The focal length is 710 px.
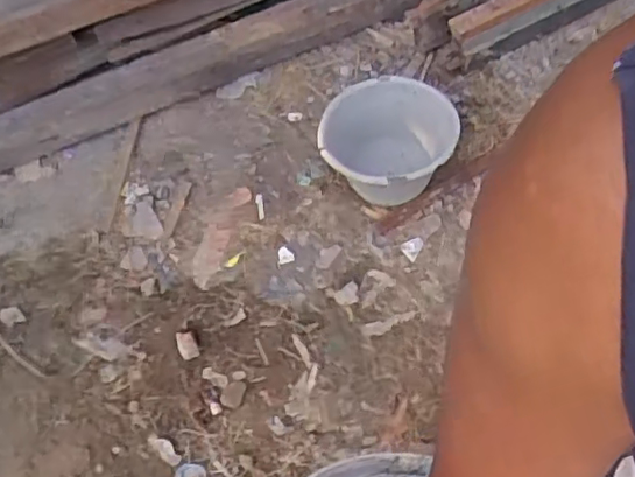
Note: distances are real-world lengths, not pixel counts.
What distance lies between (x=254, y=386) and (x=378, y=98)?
2.259 ft

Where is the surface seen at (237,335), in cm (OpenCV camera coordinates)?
(-17.7, 21.2, 158.0)

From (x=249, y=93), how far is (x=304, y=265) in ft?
1.695

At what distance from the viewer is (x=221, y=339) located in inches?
62.15

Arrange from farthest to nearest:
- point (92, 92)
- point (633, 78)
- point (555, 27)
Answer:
point (555, 27)
point (92, 92)
point (633, 78)

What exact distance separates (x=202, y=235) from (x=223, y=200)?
0.099 metres

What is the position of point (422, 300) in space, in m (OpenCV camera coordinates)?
(0.233, 0.137, 1.582)

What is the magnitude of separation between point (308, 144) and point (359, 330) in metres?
0.506

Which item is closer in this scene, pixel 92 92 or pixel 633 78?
pixel 633 78

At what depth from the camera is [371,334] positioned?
1.558m

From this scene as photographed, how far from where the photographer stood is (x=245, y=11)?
5.921 feet

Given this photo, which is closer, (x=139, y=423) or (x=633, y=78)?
(x=633, y=78)

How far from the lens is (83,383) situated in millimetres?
1549

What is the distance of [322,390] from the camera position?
151.6 centimetres

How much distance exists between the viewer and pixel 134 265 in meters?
1.645

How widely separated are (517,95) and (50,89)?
1.198 metres

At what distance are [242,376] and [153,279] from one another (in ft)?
1.002

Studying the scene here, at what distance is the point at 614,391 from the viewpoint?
0.843 feet

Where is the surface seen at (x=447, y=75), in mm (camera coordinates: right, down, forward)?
(337, -422, 1823)

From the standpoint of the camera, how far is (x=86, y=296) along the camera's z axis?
163.0 cm

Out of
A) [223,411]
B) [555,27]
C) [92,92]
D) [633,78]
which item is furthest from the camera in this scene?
[555,27]

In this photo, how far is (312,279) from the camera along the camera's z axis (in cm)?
162.8
